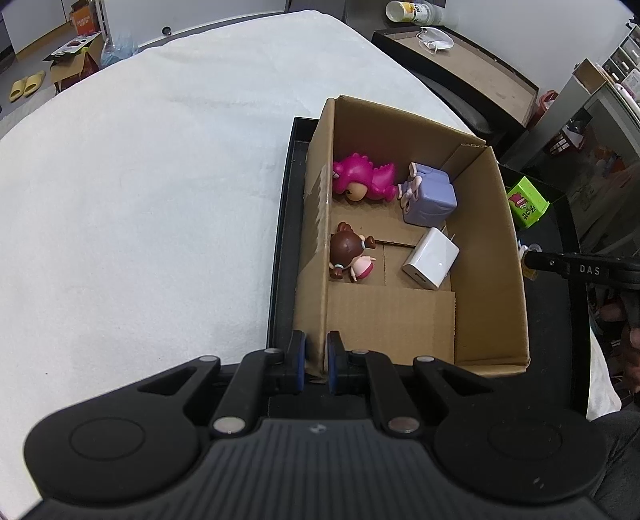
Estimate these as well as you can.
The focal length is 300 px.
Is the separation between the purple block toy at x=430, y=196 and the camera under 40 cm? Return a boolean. true
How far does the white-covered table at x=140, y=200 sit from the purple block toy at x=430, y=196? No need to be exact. roughly 27 cm
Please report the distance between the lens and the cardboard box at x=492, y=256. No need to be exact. roughly 21 cm
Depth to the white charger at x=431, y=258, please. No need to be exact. roughly 25 cm
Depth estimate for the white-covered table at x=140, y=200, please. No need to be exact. roughly 25 cm
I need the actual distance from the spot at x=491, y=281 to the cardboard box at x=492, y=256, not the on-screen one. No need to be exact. roughly 2 cm
